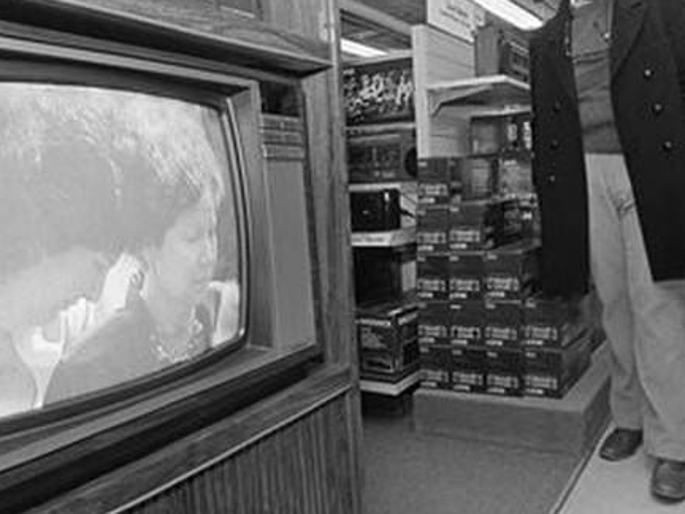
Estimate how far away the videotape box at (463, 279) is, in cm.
235.7
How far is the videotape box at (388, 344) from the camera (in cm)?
247.7
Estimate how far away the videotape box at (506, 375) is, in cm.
228.5
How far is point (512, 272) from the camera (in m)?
2.299
